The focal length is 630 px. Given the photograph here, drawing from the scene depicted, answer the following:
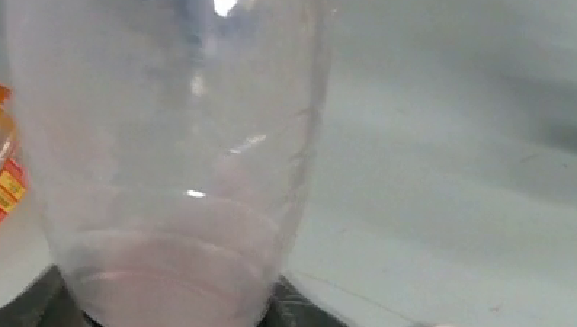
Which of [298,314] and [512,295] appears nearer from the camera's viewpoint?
[298,314]

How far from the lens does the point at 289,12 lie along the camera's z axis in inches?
3.56

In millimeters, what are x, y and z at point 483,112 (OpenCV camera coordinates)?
(138, -36, 492)

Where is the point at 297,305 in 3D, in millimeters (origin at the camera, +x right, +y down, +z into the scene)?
(1, 25, 110)

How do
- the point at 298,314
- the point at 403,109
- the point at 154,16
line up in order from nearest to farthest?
the point at 154,16 → the point at 298,314 → the point at 403,109

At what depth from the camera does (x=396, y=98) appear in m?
0.502

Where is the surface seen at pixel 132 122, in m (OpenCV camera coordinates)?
(-0.023, -0.006, 0.088)

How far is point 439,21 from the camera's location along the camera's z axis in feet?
1.794

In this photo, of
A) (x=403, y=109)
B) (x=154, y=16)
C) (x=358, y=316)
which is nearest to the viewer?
(x=154, y=16)

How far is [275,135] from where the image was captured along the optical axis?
0.310 feet

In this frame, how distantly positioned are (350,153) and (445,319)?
0.442ft

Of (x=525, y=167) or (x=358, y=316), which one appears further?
(x=525, y=167)

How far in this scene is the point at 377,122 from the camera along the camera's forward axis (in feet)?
1.604

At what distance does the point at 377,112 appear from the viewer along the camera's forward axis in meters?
0.495

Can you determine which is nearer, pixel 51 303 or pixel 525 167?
pixel 51 303

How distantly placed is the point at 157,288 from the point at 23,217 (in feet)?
1.327

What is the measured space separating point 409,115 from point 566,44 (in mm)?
138

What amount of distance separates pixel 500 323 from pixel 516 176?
0.109m

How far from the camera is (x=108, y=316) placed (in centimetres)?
8.7

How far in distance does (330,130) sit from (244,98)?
15.67 inches

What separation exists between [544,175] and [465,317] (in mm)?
122

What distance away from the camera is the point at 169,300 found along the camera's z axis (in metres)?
0.085

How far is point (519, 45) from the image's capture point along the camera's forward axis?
529mm
